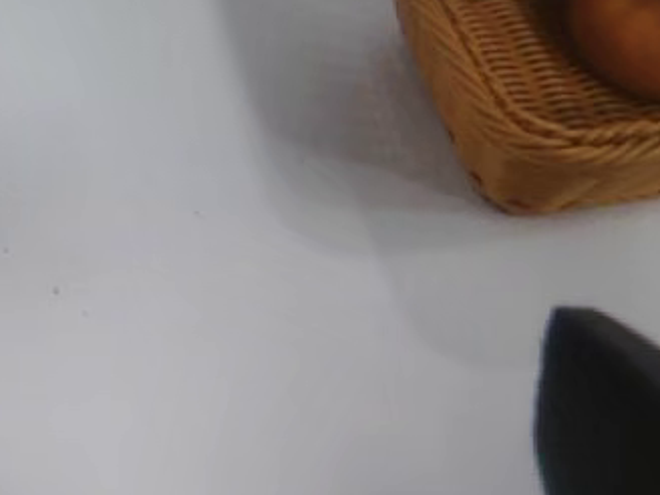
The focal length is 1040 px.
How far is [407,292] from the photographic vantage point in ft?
1.444

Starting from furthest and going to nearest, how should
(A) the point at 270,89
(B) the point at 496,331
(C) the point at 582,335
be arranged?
(A) the point at 270,89 → (B) the point at 496,331 → (C) the point at 582,335

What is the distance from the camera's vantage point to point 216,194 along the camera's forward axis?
17.93 inches

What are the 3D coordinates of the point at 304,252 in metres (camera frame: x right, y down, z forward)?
(-0.011, 0.002, 0.444)

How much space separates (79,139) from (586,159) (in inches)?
8.72

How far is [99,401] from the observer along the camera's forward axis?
392mm

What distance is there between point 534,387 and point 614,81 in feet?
0.549

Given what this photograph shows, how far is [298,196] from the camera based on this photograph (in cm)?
46.1

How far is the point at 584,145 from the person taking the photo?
38.3 cm

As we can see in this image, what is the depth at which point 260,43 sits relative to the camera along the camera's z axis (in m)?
0.514

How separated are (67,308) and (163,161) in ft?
0.281

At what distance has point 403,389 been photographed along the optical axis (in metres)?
0.414

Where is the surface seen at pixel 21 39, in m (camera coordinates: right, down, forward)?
(-0.151, -0.102, 0.493)

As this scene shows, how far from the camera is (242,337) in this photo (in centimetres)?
41.7

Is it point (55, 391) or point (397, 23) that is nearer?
point (55, 391)

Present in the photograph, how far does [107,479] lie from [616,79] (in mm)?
300

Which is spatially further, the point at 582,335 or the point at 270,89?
the point at 270,89

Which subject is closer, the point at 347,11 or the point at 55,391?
the point at 55,391

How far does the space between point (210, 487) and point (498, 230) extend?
17.3cm

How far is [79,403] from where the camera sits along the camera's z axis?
390 millimetres

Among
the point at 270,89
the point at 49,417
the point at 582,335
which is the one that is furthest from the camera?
the point at 270,89

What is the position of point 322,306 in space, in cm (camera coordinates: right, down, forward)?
(-0.3, 2.4, 43.0)

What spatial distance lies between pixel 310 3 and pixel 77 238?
0.622 ft
